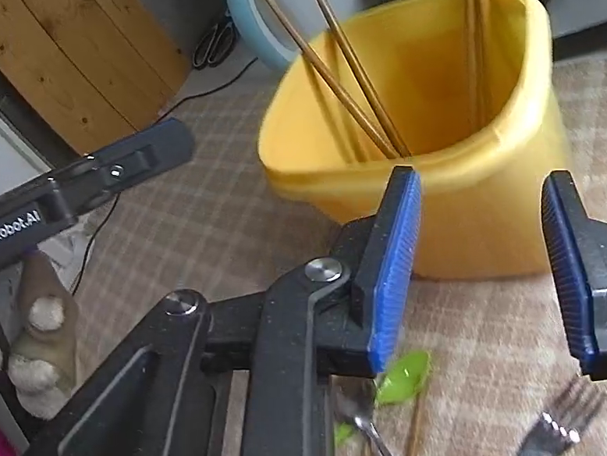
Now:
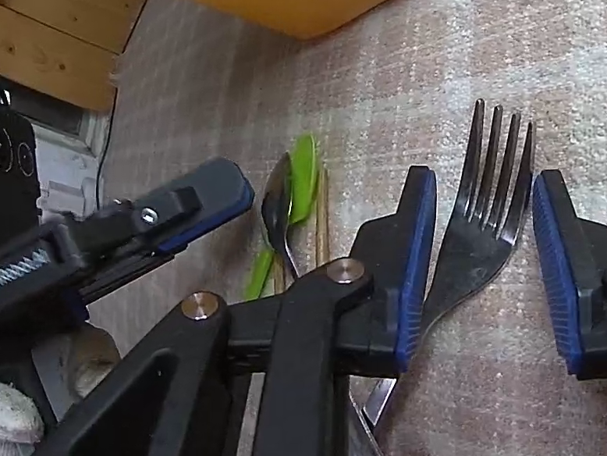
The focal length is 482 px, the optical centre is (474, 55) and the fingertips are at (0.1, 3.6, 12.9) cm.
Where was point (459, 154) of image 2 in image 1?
[541, 390]
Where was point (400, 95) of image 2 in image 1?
[501, 345]
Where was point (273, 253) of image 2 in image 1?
[353, 429]
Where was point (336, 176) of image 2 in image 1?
[437, 380]
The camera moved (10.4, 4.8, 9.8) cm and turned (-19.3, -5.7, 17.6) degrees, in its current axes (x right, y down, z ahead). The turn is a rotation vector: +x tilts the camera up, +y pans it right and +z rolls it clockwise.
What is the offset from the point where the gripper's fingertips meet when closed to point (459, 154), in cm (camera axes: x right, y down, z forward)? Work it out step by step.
Same point in image 1: (541, 390)
Lens distortion: too large to triangulate
Depth ≈ 15.1 cm
Right of the camera = (x - centre x) × depth / focal length = (459 - 474) × 15.1 / 482 = -0.5 cm
Down from the camera = (y - centre y) × depth / focal length = (154 - 55) × 15.1 / 482 = 3.1 cm
From the fingertips = (right, down, depth) - fingertips = (-0.5, 3.1, 15.1) - (0.1, 3.6, 12.9) = (-0.6, -0.5, 2.2) cm
Is that point where the fingertips would close? no
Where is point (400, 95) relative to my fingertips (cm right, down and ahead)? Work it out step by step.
Same point in image 1: (501, 345)
Lens distortion: too large to triangulate
Depth ≈ 17.7 cm
Right of the camera = (x - centre x) × depth / focal length = (400 - 474) × 17.7 / 482 = -2.7 cm
Down from the camera = (y - centre y) × depth / focal length = (95 - 55) × 17.7 / 482 = 1.5 cm
From the fingertips = (right, down, depth) - fingertips = (-2.7, 1.5, 17.7) - (0.1, 3.6, 12.9) = (-2.8, -2.1, 4.8) cm
Is that point where the fingertips would close? no
